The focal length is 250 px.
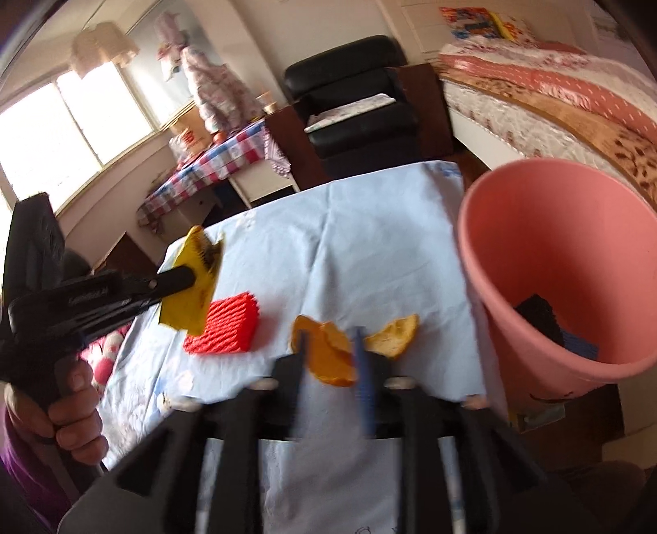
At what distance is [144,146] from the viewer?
1.596 meters

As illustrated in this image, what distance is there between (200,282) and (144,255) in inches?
42.29

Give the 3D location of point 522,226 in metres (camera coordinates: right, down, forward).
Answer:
(0.210, -0.049, 0.214)

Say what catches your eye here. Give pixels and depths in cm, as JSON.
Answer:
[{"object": "pink plastic tub", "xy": [546, 247], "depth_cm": 21.6}]

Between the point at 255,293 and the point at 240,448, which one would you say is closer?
the point at 240,448

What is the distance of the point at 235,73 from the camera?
4.351 feet

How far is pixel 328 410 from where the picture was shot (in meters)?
0.154

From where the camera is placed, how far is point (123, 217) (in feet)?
4.706

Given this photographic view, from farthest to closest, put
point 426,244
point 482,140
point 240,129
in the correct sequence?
1. point 240,129
2. point 482,140
3. point 426,244

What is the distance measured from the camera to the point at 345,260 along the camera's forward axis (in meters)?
0.248

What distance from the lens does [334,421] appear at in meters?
0.148

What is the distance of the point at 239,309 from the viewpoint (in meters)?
0.230

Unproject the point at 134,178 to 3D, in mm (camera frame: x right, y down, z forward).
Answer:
(-1611, -762, 1525)

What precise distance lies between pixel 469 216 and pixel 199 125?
1.886 meters

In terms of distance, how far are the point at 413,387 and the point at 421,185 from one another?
9.09 inches

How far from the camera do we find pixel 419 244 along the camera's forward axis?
0.220 m

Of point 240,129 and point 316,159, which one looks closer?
point 316,159

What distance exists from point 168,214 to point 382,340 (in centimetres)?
199.5
